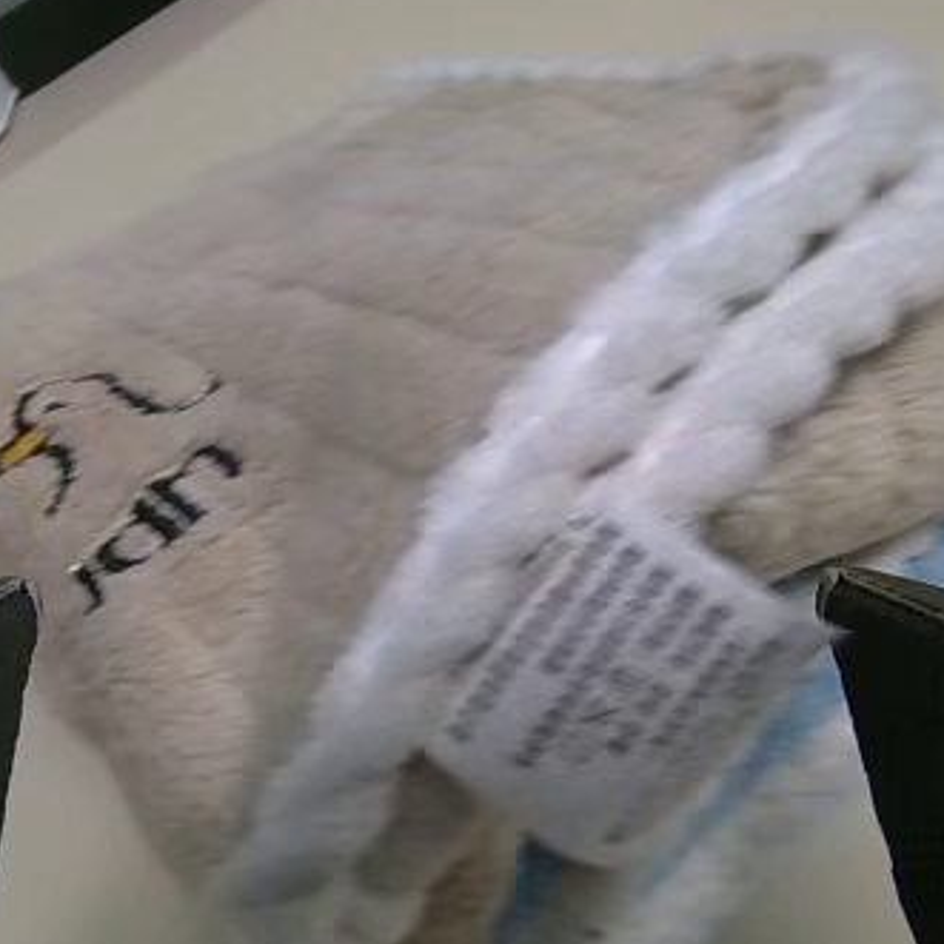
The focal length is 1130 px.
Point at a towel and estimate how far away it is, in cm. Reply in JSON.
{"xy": [280, 437], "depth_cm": 13.8}
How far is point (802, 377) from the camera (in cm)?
10.0
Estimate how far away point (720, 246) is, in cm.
10.3
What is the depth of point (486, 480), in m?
0.096
